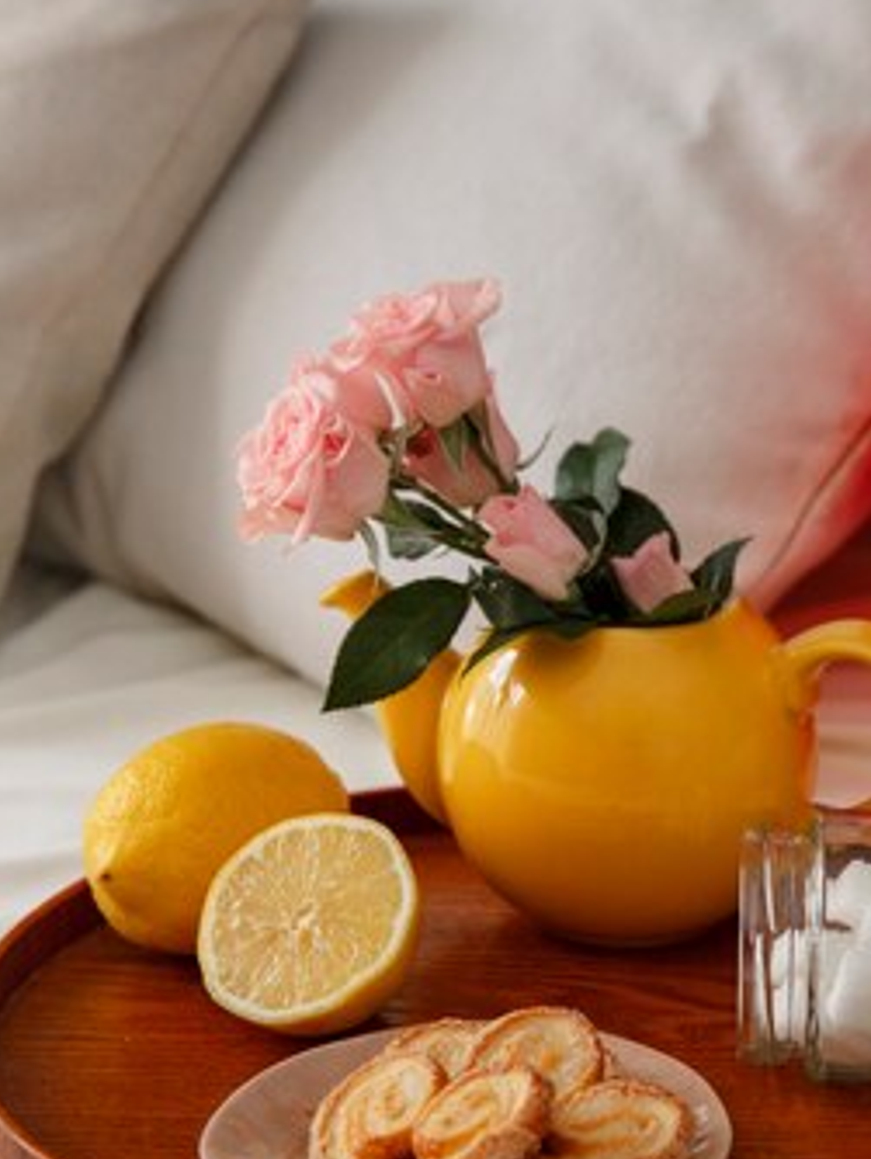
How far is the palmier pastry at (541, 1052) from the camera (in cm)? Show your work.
Opposite edges: (481, 1029), (611, 1068)
Actual span ≈ 4.7 cm
Span in pixels = √((611 − 481)² + (1068 − 1029)²) = 136 px
Focal length ≈ 2680 px
Depth = focal length × actual span ÷ span in pixels = 2680 × 4.7 ÷ 136 = 92.6 cm
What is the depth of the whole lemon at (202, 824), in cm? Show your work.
Opposite edges: (104, 921), (304, 741)
Actual span ≈ 10.7 cm
Span in pixels = √((304 − 104)² + (921 − 741)²) = 269 px
Depth = focal length × actual span ÷ span in pixels = 2680 × 10.7 ÷ 269 = 106.6 cm
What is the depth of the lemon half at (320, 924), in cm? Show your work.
Opposite edges: (197, 924), (418, 924)
Actual span ≈ 8.4 cm
Span in pixels = 418 − 197 = 221 px
Depth = focal length × actual span ÷ span in pixels = 2680 × 8.4 ÷ 221 = 101.9 cm
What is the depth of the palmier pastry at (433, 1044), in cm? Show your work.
Opposite edges: (386, 1044), (476, 1044)
Actual span ≈ 3.1 cm
Span in pixels = 476 − 386 = 90 px
Depth = focal length × actual span ÷ span in pixels = 2680 × 3.1 ÷ 90 = 92.3 cm
